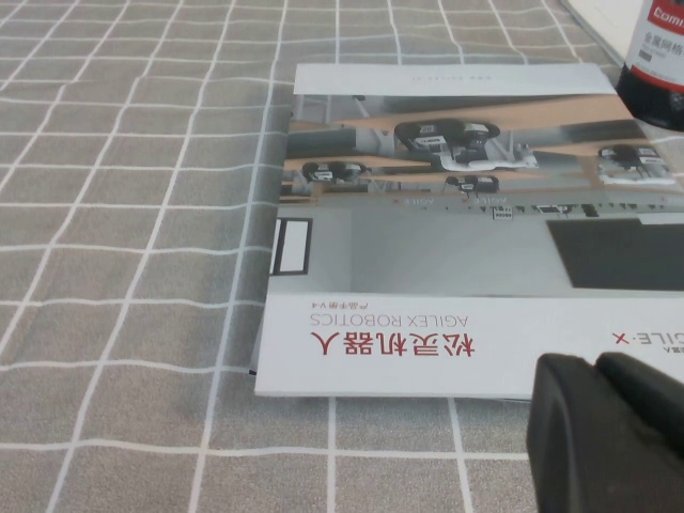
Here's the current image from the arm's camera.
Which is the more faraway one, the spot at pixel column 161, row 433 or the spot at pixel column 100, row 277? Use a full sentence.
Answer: In terms of distance to the camera, between the spot at pixel column 161, row 433 and the spot at pixel column 100, row 277 the larger belongs to the spot at pixel column 100, row 277.
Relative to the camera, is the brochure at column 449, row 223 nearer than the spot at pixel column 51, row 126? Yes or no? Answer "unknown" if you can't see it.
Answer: Yes
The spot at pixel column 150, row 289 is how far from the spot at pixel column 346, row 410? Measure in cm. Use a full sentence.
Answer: From the spot at pixel column 346, row 410 to the spot at pixel column 150, row 289 it is 12.1 centimetres.
